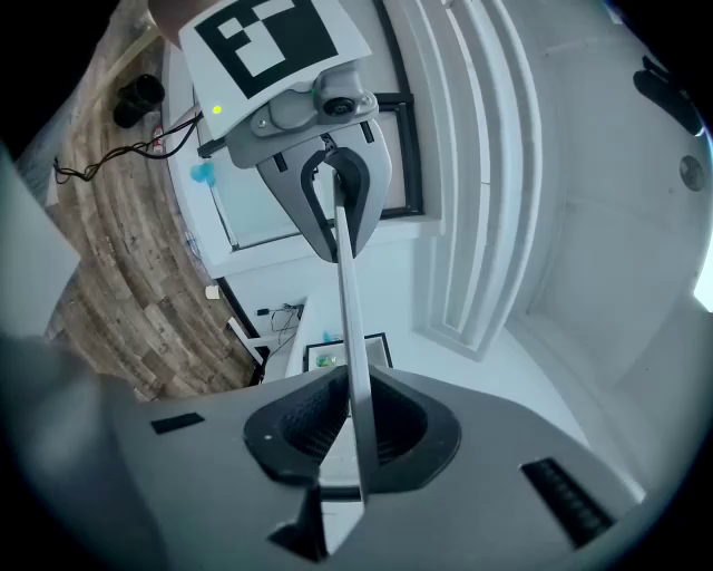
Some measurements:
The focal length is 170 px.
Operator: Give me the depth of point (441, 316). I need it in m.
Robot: 1.572 m
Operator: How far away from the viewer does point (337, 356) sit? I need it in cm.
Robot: 96.7 cm
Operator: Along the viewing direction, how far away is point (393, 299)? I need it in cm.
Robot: 141.0 cm
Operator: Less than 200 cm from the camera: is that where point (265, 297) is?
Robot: yep
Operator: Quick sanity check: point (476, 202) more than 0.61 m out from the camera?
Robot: yep
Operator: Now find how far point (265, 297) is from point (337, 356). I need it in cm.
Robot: 75.1 cm
